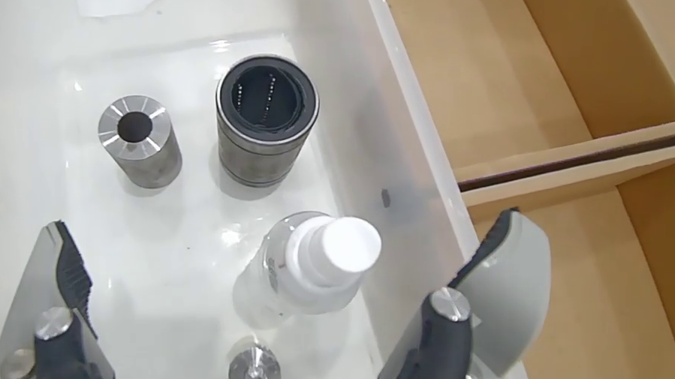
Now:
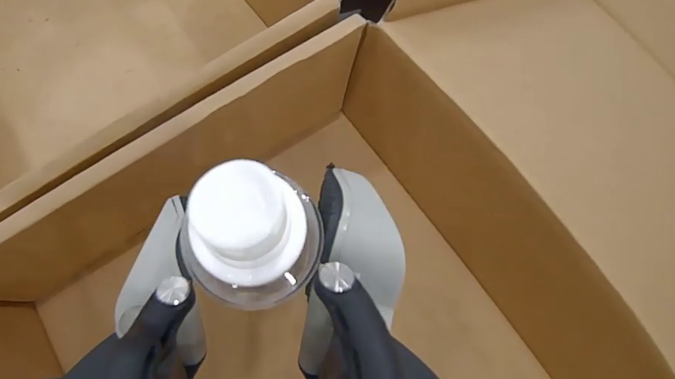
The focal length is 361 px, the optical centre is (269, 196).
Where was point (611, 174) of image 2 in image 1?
out of view
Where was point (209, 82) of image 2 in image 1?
[623, 146]
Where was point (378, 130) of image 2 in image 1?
[650, 213]
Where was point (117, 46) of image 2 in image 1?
[461, 62]
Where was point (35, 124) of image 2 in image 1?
hidden
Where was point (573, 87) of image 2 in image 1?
out of view
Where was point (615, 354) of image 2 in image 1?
out of view
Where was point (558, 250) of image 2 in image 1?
out of view
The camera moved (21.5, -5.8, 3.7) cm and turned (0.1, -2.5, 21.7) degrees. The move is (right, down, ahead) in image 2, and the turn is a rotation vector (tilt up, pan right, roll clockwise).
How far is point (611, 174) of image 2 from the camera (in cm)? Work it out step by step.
In image 1: out of view, so can't triangulate
Estimated depth: about 14.2 cm
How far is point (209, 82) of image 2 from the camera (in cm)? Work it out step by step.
In image 1: (623, 146)
Lens distortion: too large to triangulate
Estimated depth: about 14.9 cm
